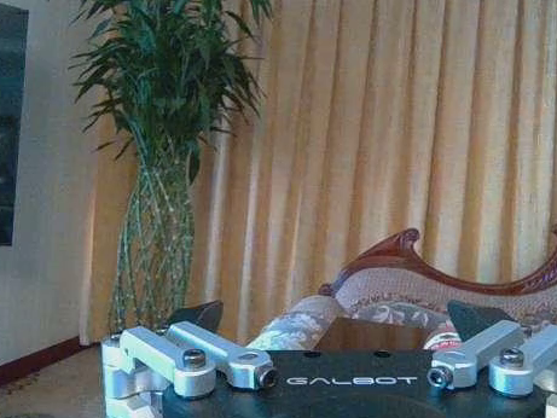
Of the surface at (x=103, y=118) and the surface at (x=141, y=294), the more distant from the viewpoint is the surface at (x=103, y=118).
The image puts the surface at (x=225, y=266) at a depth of 8.5 feet.
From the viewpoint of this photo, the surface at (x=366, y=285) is 5.9 feet away.
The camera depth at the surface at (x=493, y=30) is 7.3 feet.
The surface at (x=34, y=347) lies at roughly 8.2 feet from the camera.
